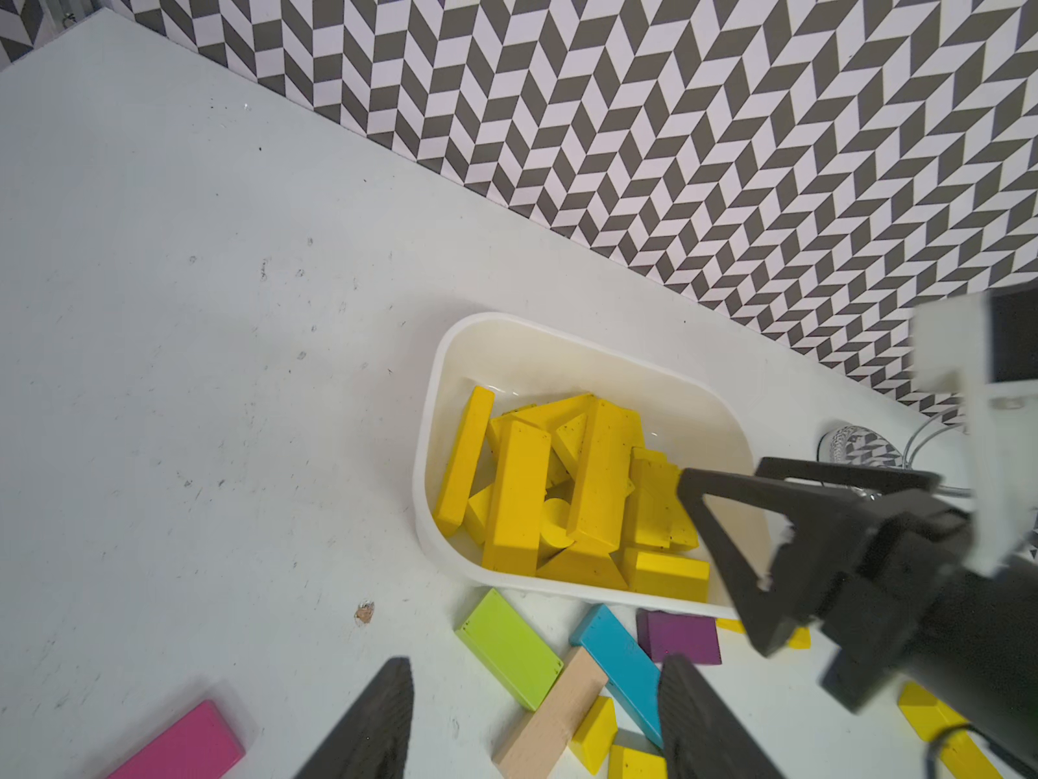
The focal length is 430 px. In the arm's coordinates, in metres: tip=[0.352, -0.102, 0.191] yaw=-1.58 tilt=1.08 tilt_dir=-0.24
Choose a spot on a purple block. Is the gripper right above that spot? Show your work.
Purple block: at (680, 637)
Where the gripper would land: (383, 689)
Gap right in the image ~ 0.194 m
Gap up in the image ~ 0.032 m
Image right, in the arm's axes = (cos(yaw), sin(yaw)) = (cos(-1.58), sin(-1.58)) = (-0.009, -1.000)
Image up, in the arm's axes = (-sin(yaw), cos(yaw)) = (1.000, -0.009)
Move = gap right * image right + gap up * image up = 0.194 * (-0.009, -1.000) + 0.032 * (1.000, -0.009) = (0.030, -0.194) m
Target = tip + move = (0.352, -0.102) + (0.030, -0.194) = (0.382, -0.296) m
Distance to move = sqrt(0.030**2 + (-0.194)**2) = 0.196 m
Lined up (within 0.02 m)? 0.196 >= 0.02, so no
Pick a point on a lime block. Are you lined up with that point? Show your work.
Lime block: at (508, 647)
Where the gripper would land: (383, 689)
Gap right in the image ~ 0.066 m
Gap up in the image ~ 0.021 m
Image right, in the arm's axes = (cos(yaw), sin(yaw)) = (cos(-1.58), sin(-1.58)) = (-0.009, -1.000)
Image up, in the arm's axes = (-sin(yaw), cos(yaw)) = (1.000, -0.009)
Move = gap right * image right + gap up * image up = 0.066 * (-0.009, -1.000) + 0.021 * (1.000, -0.009) = (0.020, -0.066) m
Target = tip + move = (0.352, -0.102) + (0.020, -0.066) = (0.372, -0.168) m
Distance to move = sqrt(0.020**2 + (-0.066)**2) = 0.069 m
Lined up (within 0.02 m)? 0.069 >= 0.02, so no
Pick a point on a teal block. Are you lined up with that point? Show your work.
Teal block: at (618, 650)
Where the gripper would land: (383, 689)
Gap right in the image ~ 0.143 m
Gap up in the image ~ 0.022 m
Image right, in the arm's axes = (cos(yaw), sin(yaw)) = (cos(-1.58), sin(-1.58)) = (-0.009, -1.000)
Image up, in the arm's axes = (-sin(yaw), cos(yaw)) = (1.000, -0.009)
Move = gap right * image right + gap up * image up = 0.143 * (-0.009, -1.000) + 0.022 * (1.000, -0.009) = (0.021, -0.143) m
Target = tip + move = (0.352, -0.102) + (0.021, -0.143) = (0.373, -0.245) m
Distance to move = sqrt(0.021**2 + (-0.143)**2) = 0.145 m
Lined up (within 0.02 m)? 0.145 >= 0.02, so no
